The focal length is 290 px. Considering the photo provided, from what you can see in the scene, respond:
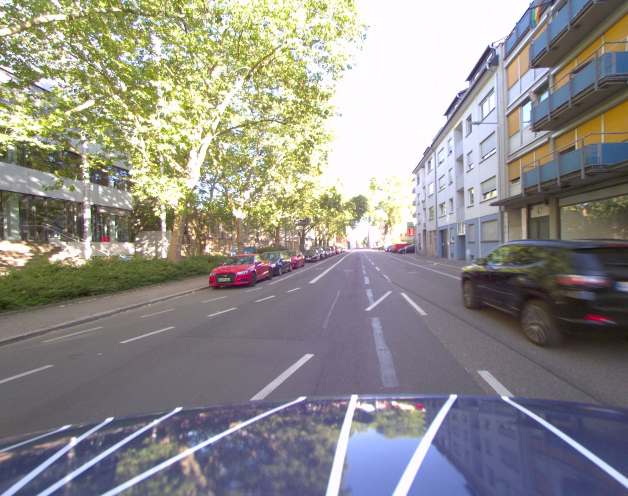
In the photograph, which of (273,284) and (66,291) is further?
(273,284)

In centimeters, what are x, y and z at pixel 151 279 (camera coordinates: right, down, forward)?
(-659, 134, 1339)

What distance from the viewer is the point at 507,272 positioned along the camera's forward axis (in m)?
4.83

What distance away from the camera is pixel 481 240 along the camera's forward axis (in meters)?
19.2

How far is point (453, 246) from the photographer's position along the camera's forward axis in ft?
83.2

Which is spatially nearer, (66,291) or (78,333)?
(78,333)

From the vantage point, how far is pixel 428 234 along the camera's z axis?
35.5 metres

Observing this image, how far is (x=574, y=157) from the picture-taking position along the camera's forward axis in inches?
339

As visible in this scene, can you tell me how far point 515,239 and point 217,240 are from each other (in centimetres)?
4632

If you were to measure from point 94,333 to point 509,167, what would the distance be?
1908cm

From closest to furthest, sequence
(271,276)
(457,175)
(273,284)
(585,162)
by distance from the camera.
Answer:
1. (585,162)
2. (273,284)
3. (271,276)
4. (457,175)

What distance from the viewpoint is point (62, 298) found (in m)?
9.82

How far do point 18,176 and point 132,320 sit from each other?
20.1 meters

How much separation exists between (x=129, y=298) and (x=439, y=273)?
1470cm

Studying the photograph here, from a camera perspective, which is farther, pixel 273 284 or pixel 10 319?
pixel 273 284

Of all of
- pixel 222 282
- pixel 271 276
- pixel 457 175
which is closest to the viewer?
pixel 222 282

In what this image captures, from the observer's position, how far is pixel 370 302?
27.9 ft

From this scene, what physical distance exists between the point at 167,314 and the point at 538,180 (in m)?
14.0

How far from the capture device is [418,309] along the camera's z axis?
284 inches

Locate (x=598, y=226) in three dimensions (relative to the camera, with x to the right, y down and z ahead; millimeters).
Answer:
(12399, -937, 11034)

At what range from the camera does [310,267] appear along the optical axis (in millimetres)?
24883

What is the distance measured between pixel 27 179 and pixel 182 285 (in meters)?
15.6

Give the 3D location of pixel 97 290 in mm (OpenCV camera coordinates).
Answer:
(-7144, 1435, 11089)
